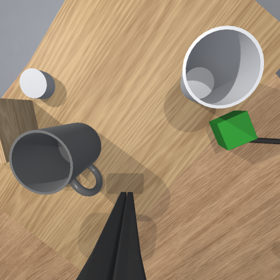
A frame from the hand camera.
The cube at <233, 129>, left of the hand or right of it?
right

whats the distance to the cup at <222, 67> from the gripper fingers
Give it in cm.
approx. 20.1 centimetres

Is the mug at <51, 159> within a radius of 30 centimetres around the gripper fingertips? Answer yes or no.
yes

